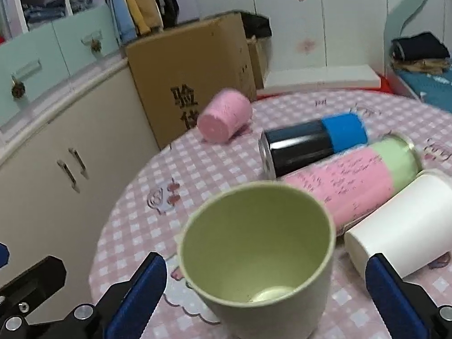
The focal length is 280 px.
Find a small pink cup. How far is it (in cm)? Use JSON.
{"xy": [227, 112], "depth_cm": 38.8}
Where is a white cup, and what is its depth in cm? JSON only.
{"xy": [422, 222], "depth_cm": 17.0}
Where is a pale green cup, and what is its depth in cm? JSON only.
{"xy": [257, 247], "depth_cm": 18.1}
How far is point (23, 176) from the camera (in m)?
0.542
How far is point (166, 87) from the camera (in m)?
1.032
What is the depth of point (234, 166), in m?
0.362
